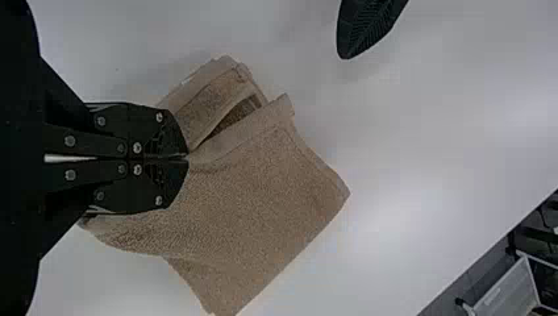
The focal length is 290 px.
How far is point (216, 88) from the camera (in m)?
0.264
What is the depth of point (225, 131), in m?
0.265
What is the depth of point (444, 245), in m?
0.435
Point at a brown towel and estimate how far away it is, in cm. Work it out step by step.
Location: (262, 196)
Edge pixels: (175, 268), (288, 101)
Span in the image = √((288 - 175)² + (268 - 101)²) = 202 px
True span ≈ 19.7 cm
Depth = focal length × true span / span in the image = 290 × 19.7 / 202 = 28.3 cm
